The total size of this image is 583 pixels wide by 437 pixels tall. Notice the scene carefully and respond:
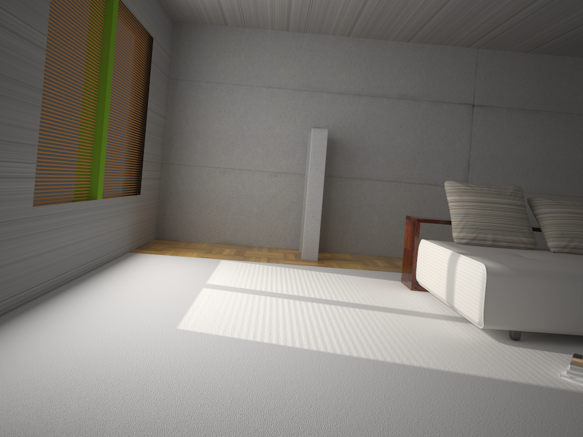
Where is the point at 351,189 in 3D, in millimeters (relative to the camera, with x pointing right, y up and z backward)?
(877, 419, -7445)

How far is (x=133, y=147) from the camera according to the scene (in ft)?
21.5

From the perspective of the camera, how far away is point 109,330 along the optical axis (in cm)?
314

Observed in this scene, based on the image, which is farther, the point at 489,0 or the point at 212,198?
the point at 212,198

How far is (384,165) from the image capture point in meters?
7.44

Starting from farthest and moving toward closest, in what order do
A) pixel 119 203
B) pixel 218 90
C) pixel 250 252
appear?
pixel 218 90, pixel 250 252, pixel 119 203

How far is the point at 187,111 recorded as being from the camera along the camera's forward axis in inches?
287

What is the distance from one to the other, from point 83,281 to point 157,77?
10.5 feet

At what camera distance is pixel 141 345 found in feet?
9.64

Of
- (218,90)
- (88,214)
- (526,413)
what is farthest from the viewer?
(218,90)

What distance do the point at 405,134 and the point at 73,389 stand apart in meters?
6.06

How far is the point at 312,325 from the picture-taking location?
3614 millimetres

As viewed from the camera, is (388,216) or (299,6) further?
(388,216)

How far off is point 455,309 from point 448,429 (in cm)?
198

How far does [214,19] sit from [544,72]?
16.0 ft

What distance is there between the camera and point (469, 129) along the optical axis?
7.44 m

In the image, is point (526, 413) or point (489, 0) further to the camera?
point (489, 0)

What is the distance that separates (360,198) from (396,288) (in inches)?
97.5

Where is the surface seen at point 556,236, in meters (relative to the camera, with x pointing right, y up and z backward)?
(2.45, -0.16, -4.77)

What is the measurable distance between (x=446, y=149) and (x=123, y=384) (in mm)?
6145

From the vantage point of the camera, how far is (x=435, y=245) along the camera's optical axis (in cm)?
461

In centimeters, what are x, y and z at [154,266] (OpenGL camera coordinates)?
(-139, -49, -527)

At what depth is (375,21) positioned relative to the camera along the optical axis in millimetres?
6494
